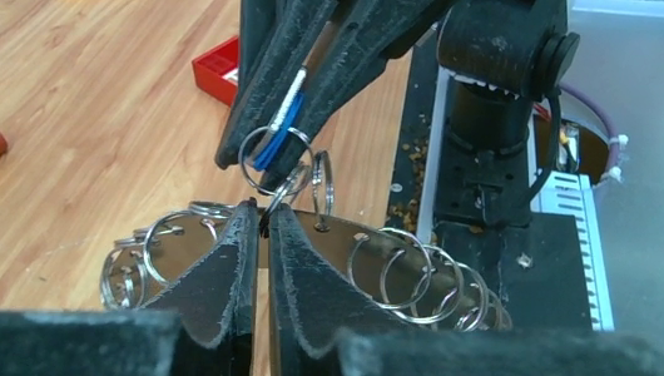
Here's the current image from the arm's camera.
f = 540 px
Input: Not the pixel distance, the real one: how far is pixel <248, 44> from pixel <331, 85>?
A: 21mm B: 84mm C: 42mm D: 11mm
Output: C
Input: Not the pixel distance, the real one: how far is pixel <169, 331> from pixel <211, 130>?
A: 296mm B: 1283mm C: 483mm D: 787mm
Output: C
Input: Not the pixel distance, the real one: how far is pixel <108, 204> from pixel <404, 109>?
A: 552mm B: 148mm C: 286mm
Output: C
